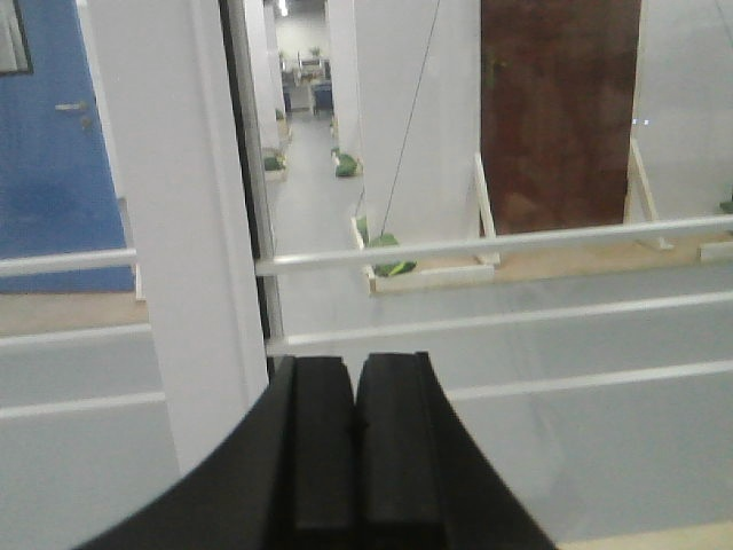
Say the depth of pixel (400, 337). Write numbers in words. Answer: four hundred twenty-nine millimetres
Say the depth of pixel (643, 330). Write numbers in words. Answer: four hundred fifty-one millimetres
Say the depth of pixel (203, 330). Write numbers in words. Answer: four hundred fifteen millimetres
